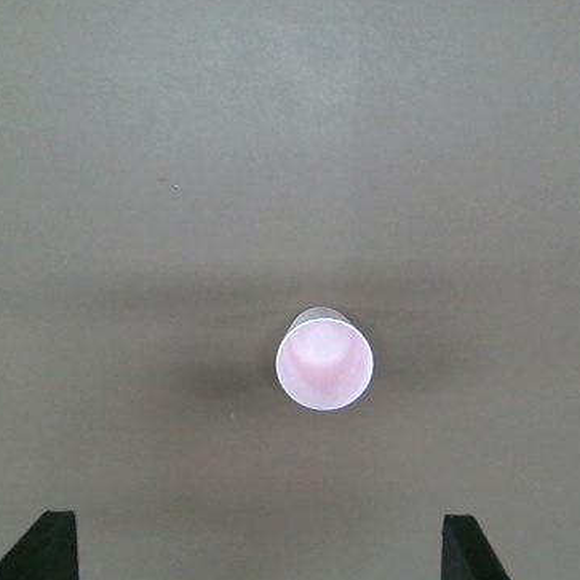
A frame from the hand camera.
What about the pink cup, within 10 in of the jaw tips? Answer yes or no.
No
